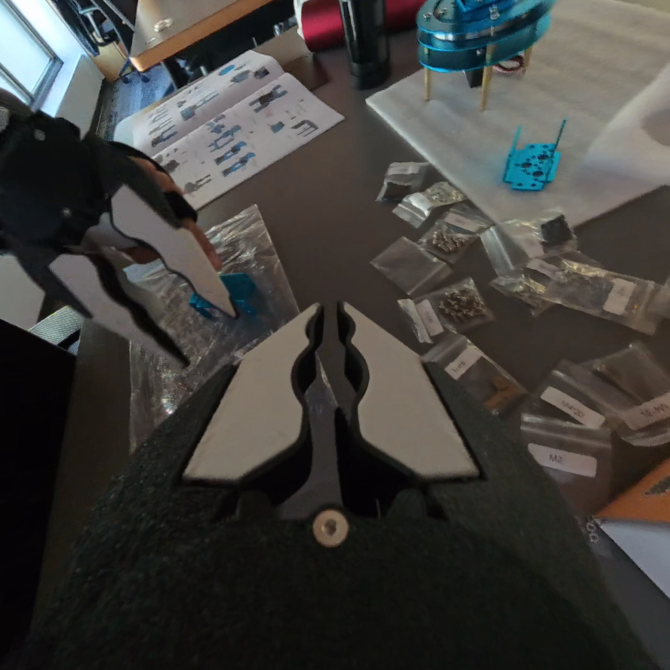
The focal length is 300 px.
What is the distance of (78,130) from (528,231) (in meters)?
0.310

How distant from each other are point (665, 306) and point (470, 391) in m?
0.129

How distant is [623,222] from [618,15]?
0.301 meters

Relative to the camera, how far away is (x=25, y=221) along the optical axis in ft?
0.597

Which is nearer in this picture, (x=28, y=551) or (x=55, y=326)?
(x=28, y=551)

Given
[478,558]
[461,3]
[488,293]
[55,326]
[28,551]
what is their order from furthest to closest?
[55,326] → [28,551] → [461,3] → [488,293] → [478,558]

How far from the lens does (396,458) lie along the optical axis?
6.7 cm

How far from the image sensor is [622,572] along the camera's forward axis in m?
0.141

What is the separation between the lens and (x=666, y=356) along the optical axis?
0.574 feet

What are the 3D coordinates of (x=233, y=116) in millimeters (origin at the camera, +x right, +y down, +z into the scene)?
(-160, -344, 477)

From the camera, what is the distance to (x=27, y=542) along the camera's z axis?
1.001 ft

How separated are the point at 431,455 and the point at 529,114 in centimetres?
37.5

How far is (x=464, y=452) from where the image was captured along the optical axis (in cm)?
6.8

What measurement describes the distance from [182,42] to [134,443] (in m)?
1.114

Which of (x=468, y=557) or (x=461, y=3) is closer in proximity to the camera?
(x=468, y=557)

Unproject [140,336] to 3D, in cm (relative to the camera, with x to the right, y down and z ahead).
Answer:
(-12.8, 0.1, 19.8)

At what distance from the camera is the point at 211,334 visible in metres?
0.285

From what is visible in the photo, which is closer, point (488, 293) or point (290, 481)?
point (290, 481)

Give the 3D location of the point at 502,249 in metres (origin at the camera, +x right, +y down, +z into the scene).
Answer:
(0.130, -0.066, 0.233)

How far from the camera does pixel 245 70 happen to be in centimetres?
53.9

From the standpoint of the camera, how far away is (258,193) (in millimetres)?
374

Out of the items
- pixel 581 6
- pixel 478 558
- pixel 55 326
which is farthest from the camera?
pixel 55 326

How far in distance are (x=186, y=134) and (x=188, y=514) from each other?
0.622 m
